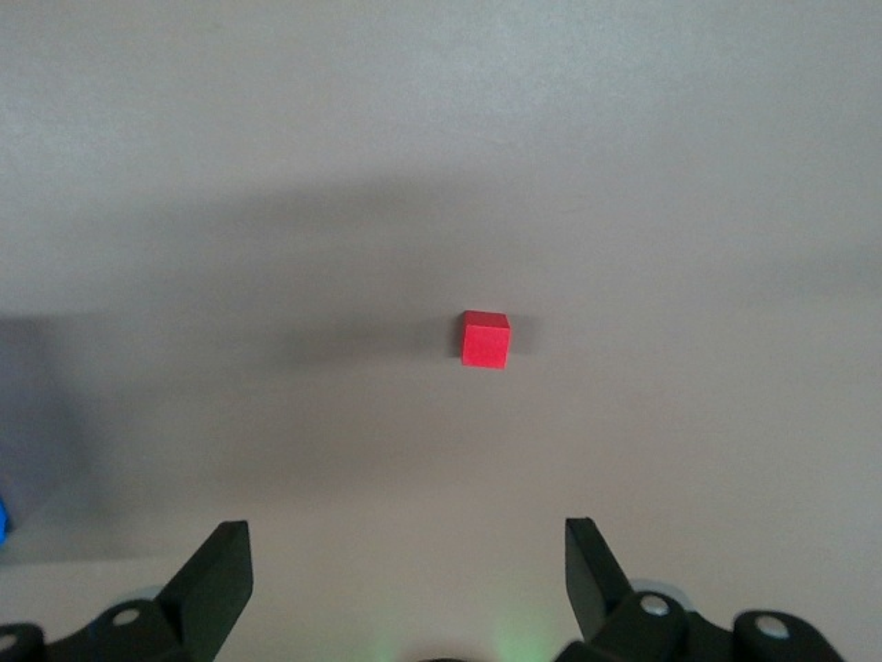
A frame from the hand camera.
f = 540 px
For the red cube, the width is 0.04 meters.
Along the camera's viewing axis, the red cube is 0.42 meters out.
